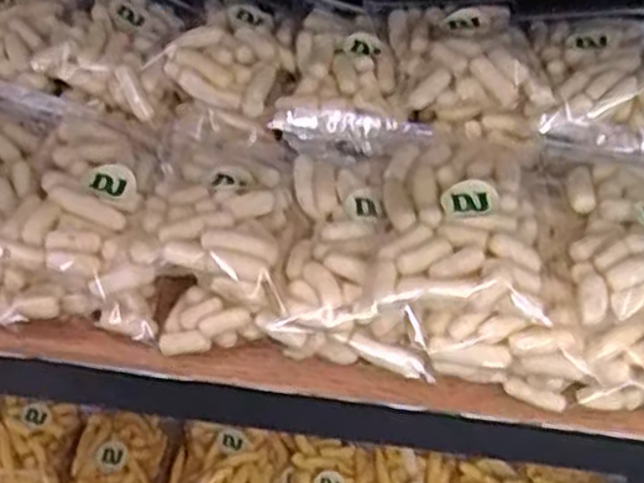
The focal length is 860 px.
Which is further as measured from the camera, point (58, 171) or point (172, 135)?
point (172, 135)

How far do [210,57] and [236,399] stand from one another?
21.3cm

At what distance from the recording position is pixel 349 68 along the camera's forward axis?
0.545 metres

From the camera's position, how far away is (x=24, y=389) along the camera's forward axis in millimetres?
501

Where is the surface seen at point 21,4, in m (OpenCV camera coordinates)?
(-0.199, -0.157, 0.572)

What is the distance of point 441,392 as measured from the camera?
483mm

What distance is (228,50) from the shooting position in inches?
21.58

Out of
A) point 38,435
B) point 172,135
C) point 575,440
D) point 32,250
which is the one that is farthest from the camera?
point 38,435

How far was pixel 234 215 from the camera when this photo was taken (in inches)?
18.09

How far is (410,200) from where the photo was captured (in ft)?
1.506

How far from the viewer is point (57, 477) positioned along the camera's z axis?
77.0cm

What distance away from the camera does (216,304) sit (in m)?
0.469

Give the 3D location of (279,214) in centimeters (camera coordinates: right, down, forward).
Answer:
(-2.4, -1.5, 48.4)

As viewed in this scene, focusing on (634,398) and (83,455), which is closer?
(634,398)

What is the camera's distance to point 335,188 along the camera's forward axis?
1.614 feet

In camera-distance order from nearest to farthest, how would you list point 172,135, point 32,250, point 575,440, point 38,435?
point 32,250
point 575,440
point 172,135
point 38,435

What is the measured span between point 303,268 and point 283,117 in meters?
0.104

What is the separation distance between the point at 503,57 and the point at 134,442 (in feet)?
1.593

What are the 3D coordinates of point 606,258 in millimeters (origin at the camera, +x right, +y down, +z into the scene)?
(136, 9, 424)

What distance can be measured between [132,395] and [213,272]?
10.9 cm

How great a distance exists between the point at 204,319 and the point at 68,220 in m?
0.090

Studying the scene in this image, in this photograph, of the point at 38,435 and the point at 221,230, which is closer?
the point at 221,230

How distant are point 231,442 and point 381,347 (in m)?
0.343
